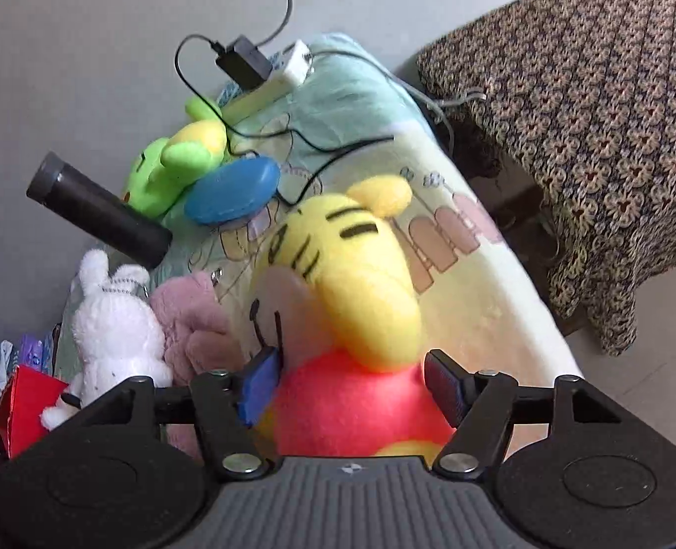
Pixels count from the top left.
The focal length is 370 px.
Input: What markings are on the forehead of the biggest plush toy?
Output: It has short black stripes on its forehead.
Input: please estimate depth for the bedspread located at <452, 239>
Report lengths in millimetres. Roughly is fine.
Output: Its depth is about 223 millimetres.
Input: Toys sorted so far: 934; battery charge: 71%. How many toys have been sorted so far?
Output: 934 toys
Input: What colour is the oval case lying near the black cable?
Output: Blue
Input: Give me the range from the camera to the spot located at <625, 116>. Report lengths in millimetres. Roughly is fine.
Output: That's 305 millimetres.
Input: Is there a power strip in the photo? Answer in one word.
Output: Yes
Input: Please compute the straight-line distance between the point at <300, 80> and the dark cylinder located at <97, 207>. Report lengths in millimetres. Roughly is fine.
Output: 309 millimetres
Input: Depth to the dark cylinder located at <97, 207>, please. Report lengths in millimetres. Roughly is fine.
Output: The camera is 378 millimetres from the dark cylinder located at <97, 207>.
